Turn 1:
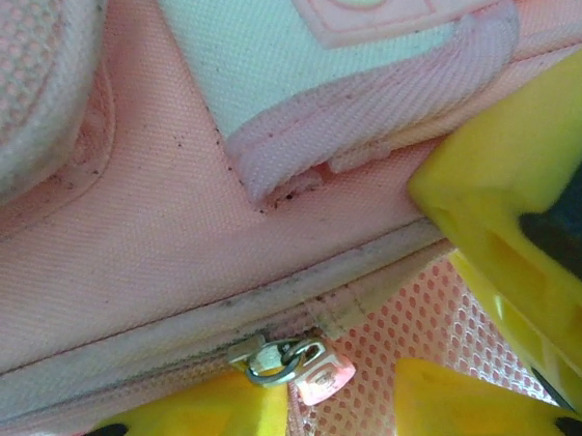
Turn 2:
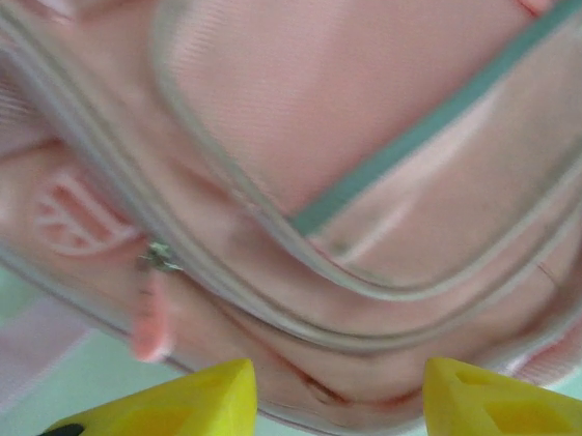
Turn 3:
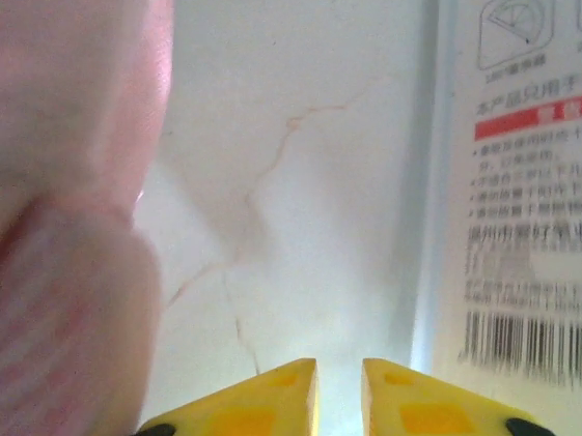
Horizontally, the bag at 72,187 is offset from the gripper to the left.
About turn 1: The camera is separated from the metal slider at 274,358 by 8cm.
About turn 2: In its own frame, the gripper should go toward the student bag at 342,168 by 0cm right and 3cm up.
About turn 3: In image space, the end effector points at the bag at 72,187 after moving up.
